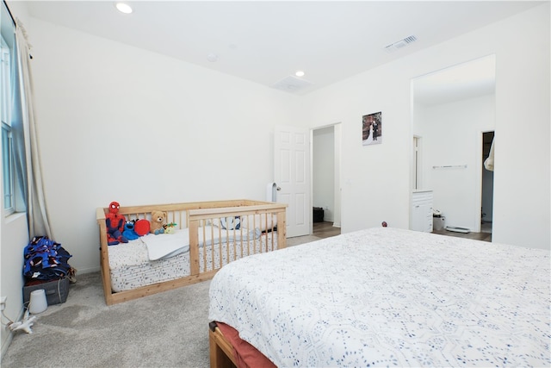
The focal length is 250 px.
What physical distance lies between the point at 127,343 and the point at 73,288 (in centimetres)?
130

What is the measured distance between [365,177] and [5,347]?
3.95 meters

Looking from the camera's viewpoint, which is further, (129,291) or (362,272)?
(129,291)

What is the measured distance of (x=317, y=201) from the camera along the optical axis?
6.40 metres

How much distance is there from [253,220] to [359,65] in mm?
2681

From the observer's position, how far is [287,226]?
438 cm

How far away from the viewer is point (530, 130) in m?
2.37

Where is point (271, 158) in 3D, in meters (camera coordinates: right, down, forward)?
(-0.07, -0.46, 4.39)

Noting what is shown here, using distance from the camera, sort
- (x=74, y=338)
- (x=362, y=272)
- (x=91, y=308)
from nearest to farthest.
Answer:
(x=362, y=272) < (x=74, y=338) < (x=91, y=308)

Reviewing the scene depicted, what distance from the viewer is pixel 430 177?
211 inches

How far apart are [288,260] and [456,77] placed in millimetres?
4177

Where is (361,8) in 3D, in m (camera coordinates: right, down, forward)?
(0.81, -1.67, 2.33)

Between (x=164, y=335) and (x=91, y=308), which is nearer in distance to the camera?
(x=164, y=335)

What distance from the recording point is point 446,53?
292 centimetres

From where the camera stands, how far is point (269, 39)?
2869 millimetres

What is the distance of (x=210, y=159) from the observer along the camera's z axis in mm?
3697

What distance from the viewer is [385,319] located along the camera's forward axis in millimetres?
770

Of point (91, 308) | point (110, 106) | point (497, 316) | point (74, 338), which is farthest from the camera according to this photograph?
point (110, 106)

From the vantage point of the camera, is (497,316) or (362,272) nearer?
(497,316)

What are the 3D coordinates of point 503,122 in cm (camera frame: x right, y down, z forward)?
(234, -63, 253)

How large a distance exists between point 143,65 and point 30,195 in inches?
76.9

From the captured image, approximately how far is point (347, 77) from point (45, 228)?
4.31 meters

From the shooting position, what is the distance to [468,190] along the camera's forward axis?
15.7ft
